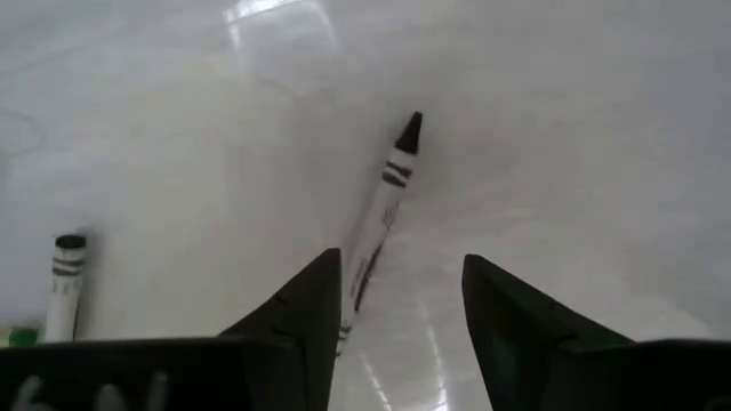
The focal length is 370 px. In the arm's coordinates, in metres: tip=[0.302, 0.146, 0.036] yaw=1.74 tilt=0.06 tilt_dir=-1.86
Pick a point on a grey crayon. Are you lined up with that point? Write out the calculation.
Grey crayon: at (383, 217)
Where the gripper would land: (402, 240)
Gap right in the picture ~ -0.007 m
Gap up in the picture ~ 0.009 m
Picture right, in the arm's axes = (cos(yaw), sin(yaw)) = (cos(1.74), sin(1.74)) = (-0.168, 0.986)
Picture up, in the arm's axes = (-sin(yaw), cos(yaw)) = (-0.986, -0.168)
Move = gap right * picture right + gap up * picture up = -0.007 * (-0.168, 0.986) + 0.009 * (-0.986, -0.168) = (-0.008, -0.008) m
New position = tip + move = (0.302, 0.146) + (-0.008, -0.008) = (0.294, 0.138) m
Distance to move = sqrt((-0.008)**2 + (-0.008)**2) = 0.011 m
Lined up (within 0.02 m)? 0.011 < 0.02, so yes
